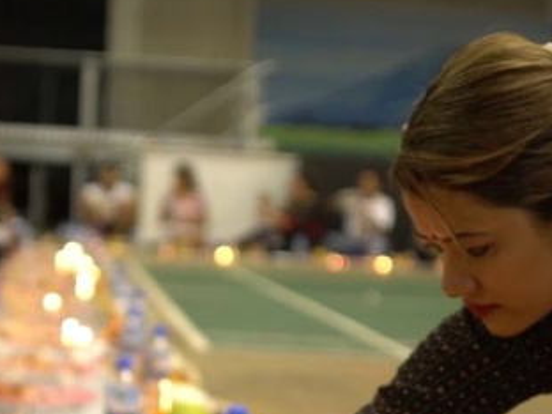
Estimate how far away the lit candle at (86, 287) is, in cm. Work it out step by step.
Endpoints: (85, 269), (85, 301)
Physical size ≈ 18.5 cm
Apparent size = 301 − 269 = 32 px
Focal length ≈ 1470 px
Distance from the camera = focal length × physical size / apparent size = 1470 × 18.5 / 32 = 849.8 cm
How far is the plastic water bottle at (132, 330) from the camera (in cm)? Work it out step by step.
Endpoints: (139, 298), (125, 355)
Physical size ≈ 23.3 cm
Apparent size = √((139 − 125)² + (355 − 298)²) = 59 px
Distance from the camera = focal length × physical size / apparent size = 1470 × 23.3 / 59 = 580.5 cm
